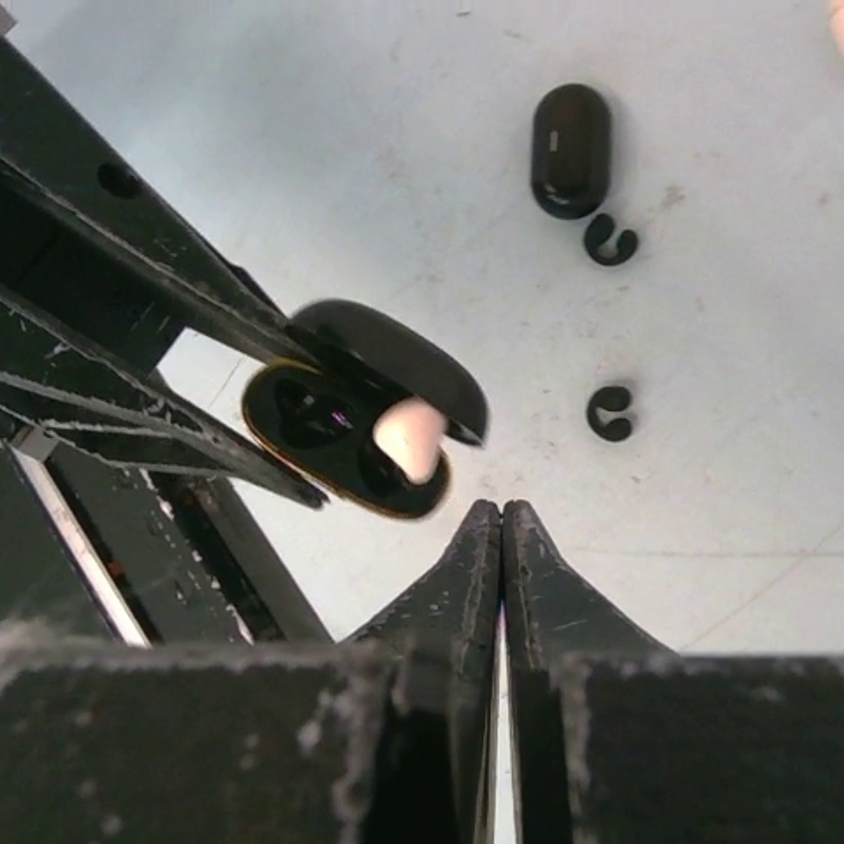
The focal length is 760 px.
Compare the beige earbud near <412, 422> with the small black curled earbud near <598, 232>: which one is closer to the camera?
beige earbud
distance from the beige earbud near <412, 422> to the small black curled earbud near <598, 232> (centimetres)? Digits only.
23.0
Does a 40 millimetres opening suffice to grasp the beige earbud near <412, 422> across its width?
Yes.
